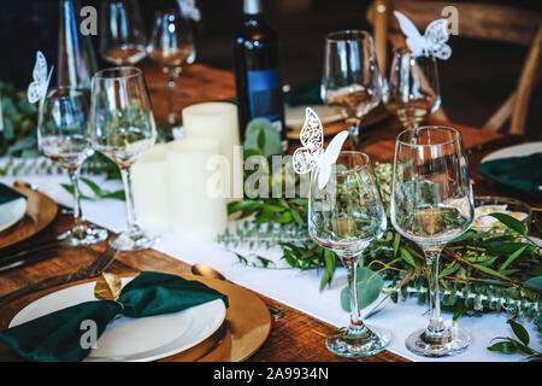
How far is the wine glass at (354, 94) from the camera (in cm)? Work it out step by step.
Edges: (356, 30), (356, 145)
True size ≈ 23.6 cm
Size in pixels = 145 - 30 = 115 px
Focal length ≈ 700 px
Depth = focal length × true size / size in pixels = 700 × 23.6 / 115 = 143.7 cm
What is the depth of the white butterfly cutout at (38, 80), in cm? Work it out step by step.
Edges: (42, 52), (30, 103)
True size ≈ 9.0 cm
Size in pixels = √((42 - 30)² + (103 - 52)²) = 52 px
Depth = focal length × true size / size in pixels = 700 × 9.0 / 52 = 121.2 cm
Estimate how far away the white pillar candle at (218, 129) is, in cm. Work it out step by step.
Edges: (222, 101), (229, 197)
True size ≈ 18.1 cm
Size in pixels = √((229 - 222)² + (197 - 101)²) = 96 px
Depth = focal length × true size / size in pixels = 700 × 18.1 / 96 = 132.0 cm
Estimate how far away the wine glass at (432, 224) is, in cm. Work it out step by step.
Edges: (432, 126), (432, 356)
True size ≈ 26.0 cm
Size in pixels = 356 - 126 = 230 px
Depth = focal length × true size / size in pixels = 700 × 26.0 / 230 = 79.1 cm
